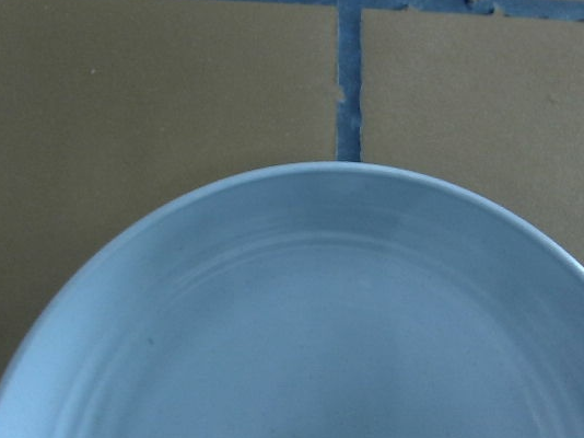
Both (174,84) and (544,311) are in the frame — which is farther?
(174,84)

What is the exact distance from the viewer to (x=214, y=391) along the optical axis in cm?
16.4

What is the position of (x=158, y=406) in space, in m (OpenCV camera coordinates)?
(-0.043, 0.060, 0.162)

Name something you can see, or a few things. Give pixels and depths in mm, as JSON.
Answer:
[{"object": "plate", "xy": [324, 313], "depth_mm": 172}]

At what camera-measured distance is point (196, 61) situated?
19.4 cm

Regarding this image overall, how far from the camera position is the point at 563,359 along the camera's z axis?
0.167 meters

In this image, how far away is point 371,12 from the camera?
204mm

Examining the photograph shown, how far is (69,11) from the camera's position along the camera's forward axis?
195mm

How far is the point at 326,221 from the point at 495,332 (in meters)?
0.068

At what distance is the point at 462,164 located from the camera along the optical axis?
0.628 feet

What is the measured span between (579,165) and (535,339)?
7.0 cm

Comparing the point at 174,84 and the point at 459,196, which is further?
the point at 174,84

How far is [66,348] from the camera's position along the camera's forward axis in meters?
0.148

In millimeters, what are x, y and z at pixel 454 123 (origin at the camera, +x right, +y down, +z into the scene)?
(62, -37, 195)

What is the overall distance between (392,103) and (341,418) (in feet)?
0.378

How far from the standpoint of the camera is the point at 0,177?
7.01 inches

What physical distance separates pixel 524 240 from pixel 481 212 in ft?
0.052
